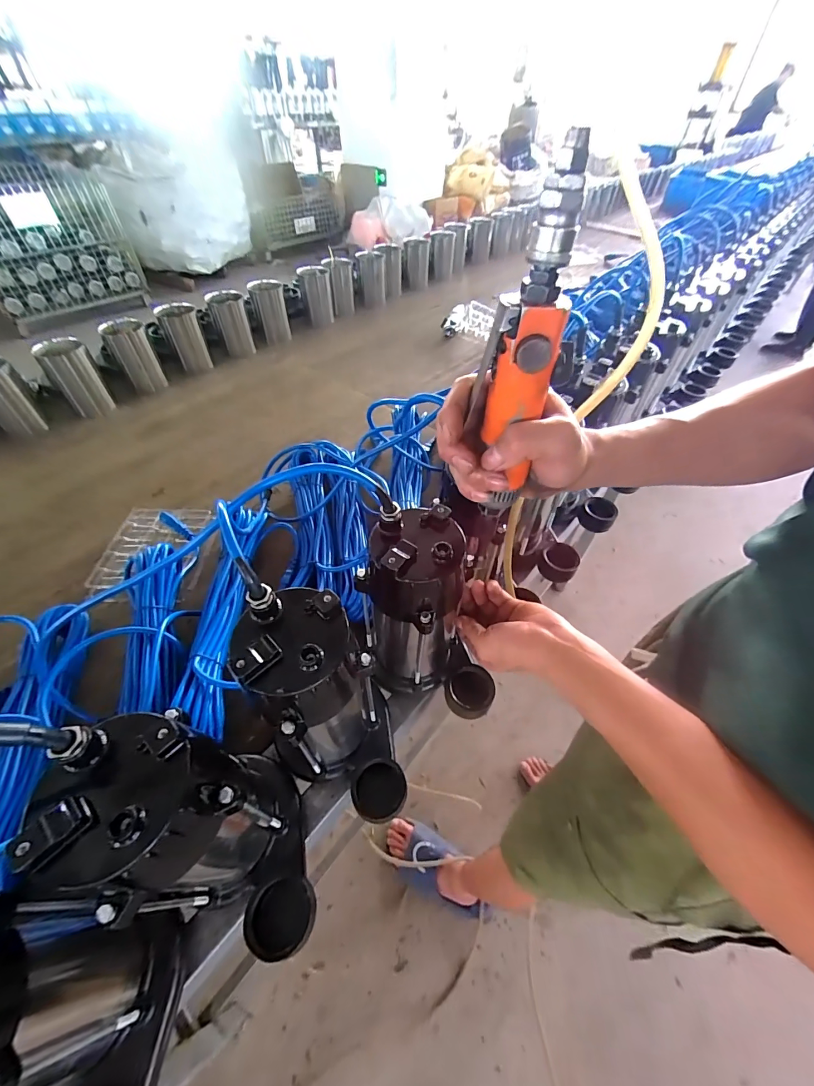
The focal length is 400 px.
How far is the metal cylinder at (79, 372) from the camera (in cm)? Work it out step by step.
Edges: (52, 338), (104, 416)
True size ≈ 20.1 cm
Size in pixels = √((104 − 52)² + (416 − 338)²) = 94 px
Depth = focal length × true size / size in pixels = 400 × 20.1 / 94 = 85.5 cm
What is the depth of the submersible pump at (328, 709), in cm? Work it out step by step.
Edges: (242, 564), (380, 823)
True size ≈ 25.5 cm
Size in pixels = √((380 − 242)² + (823 − 564)²) = 293 px
Depth = focal length × true size / size in pixels = 400 × 25.5 / 293 = 34.8 cm
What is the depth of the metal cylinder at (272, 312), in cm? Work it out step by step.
Edges: (263, 279), (276, 345)
True size ≈ 18.7 cm
Size in pixels = √((276 − 263)² + (345 − 279)²) = 67 px
Depth = focal length × true size / size in pixels = 400 × 18.7 / 67 = 111.6 cm
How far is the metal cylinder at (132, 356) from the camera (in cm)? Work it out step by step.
Edges: (116, 318), (149, 394)
True size ≈ 19.3 cm
Size in pixels = √((149 − 116)² + (394 − 318)²) = 83 px
Depth = focal length × true size / size in pixels = 400 × 19.3 / 83 = 93.0 cm
